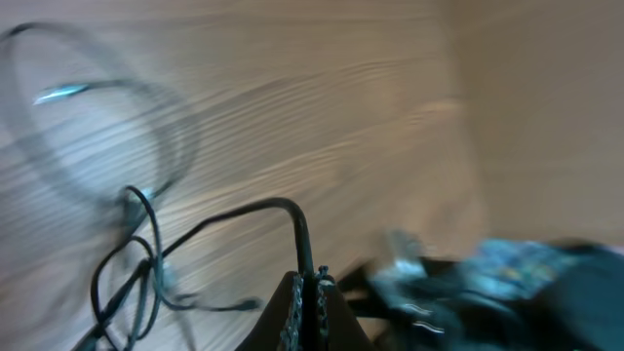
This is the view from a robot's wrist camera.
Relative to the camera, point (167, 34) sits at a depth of 14.8 inches.
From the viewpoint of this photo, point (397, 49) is 27.1 inches away.
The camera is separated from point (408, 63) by 28.1 inches.
